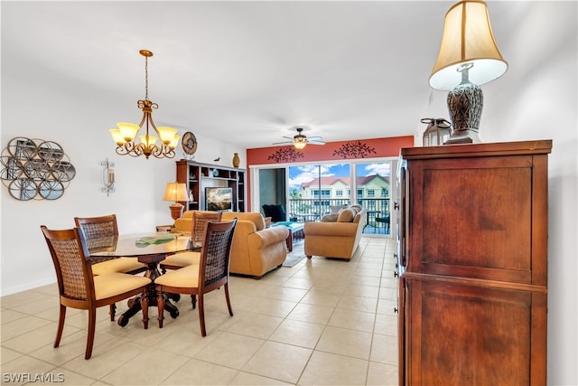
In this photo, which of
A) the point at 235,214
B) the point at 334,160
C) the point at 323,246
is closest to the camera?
the point at 235,214

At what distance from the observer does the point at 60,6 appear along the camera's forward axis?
75.9 inches

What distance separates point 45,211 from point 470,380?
14.9ft

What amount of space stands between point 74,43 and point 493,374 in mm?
3645

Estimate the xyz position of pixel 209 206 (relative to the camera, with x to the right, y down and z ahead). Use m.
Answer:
(-1.80, 0.30, 6.06)

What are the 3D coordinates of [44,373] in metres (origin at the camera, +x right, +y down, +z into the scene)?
(-1.59, 1.18, 1.76)

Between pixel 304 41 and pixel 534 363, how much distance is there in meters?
2.54

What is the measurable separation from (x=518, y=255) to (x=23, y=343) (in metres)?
3.27

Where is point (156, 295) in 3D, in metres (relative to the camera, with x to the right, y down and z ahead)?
(-1.29, 0.99, 2.62)

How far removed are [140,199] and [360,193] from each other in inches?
203

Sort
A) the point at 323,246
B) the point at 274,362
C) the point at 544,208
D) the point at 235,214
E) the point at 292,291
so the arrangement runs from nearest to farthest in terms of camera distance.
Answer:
1. the point at 544,208
2. the point at 274,362
3. the point at 292,291
4. the point at 235,214
5. the point at 323,246

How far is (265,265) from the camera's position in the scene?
11.8 ft

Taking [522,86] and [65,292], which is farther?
[65,292]

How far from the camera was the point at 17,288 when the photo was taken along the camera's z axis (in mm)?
3223

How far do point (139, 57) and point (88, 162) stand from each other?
7.05ft

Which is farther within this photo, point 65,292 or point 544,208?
point 65,292

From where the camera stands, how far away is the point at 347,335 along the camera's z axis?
7.18 feet

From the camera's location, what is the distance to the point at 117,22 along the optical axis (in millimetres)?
2102

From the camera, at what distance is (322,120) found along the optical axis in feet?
16.5

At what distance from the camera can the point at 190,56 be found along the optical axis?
263 cm

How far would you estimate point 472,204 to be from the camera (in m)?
1.09

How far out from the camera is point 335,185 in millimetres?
7500

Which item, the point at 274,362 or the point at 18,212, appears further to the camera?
the point at 18,212
